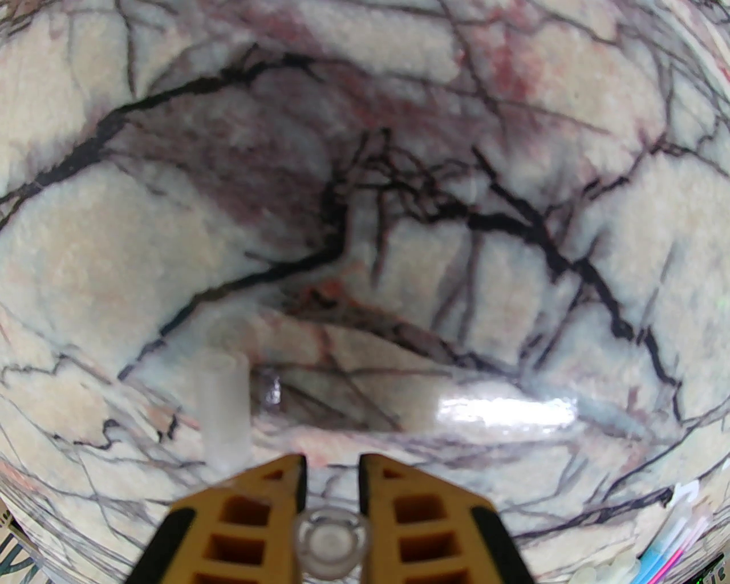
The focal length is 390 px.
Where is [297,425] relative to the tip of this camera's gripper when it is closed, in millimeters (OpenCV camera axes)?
(-5, -4, 13)

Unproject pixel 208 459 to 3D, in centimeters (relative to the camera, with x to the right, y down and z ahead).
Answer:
(-4.1, 6.0, 11.2)

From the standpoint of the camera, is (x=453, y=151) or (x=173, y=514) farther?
(x=453, y=151)

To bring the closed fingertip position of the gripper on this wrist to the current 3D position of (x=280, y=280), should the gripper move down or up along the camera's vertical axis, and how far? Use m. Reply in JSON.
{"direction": "up", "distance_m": 0.046}

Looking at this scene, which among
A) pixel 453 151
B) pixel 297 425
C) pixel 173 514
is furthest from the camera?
pixel 297 425

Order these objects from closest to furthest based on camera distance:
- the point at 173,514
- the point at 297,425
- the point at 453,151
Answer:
the point at 173,514 → the point at 453,151 → the point at 297,425

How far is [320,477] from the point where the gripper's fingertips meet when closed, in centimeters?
2.5

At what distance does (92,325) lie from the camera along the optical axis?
10.7 centimetres

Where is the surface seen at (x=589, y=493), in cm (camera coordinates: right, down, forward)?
(10.1, 8.3, 10.2)

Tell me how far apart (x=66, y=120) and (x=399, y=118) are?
3.96 inches

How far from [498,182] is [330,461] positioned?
9.1 cm

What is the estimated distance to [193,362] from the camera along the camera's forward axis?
10.4 cm

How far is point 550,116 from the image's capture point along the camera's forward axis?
0.07 meters

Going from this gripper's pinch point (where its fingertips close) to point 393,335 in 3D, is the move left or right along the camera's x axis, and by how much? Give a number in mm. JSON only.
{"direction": "right", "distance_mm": 21}

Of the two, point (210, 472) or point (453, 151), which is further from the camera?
point (210, 472)

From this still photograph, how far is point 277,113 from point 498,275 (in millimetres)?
65

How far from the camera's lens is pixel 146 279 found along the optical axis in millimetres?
99

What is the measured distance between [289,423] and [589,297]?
0.09m

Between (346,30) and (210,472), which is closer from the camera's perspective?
(346,30)

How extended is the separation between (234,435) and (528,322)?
0.09 metres

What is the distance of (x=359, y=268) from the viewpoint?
90mm

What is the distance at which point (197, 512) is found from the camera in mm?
59

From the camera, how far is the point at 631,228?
0.08 metres

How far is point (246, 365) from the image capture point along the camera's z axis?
98 millimetres

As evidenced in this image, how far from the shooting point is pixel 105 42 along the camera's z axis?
0.265 feet

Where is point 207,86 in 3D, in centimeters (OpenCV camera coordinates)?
(-3.1, -4.8, 8.2)
